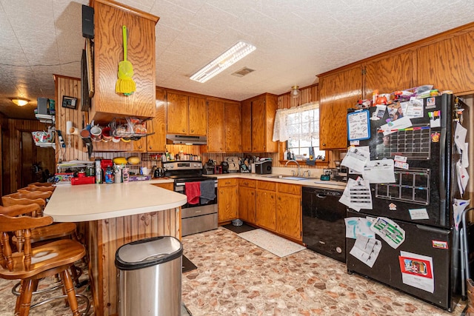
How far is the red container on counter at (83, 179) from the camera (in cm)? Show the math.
Opposite edges: (70, 179), (95, 177)
True size ≈ 31.8 cm
Size in the image = sqrt((95 - 70)^2 + (179 - 177)^2) = 25 px
Focal length ≈ 230 px
Distance = focal length * true size / size in the image = 230 * 31.8 / 25 = 292.6 cm
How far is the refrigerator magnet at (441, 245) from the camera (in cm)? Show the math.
Opposite edges: (432, 244), (448, 245)
True size ≈ 13.4 cm
Size in the image = sqrt((448 - 432)^2 + (245 - 244)^2) = 16 px
Distance = focal length * true size / size in the image = 230 * 13.4 / 16 = 192.6 cm
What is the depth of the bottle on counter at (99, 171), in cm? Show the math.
Opposite edges: (98, 159), (99, 183)
True size ≈ 31.9 cm
Size in the image = sqrt((99 - 98)^2 + (183 - 159)^2) = 24 px
Distance = focal length * true size / size in the image = 230 * 31.9 / 24 = 305.7 cm
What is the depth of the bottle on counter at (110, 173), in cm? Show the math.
Opposite edges: (109, 166), (109, 183)
True size ≈ 23.1 cm
Size in the image = 183 - 166 = 17 px
Distance = focal length * true size / size in the image = 230 * 23.1 / 17 = 312.5 cm
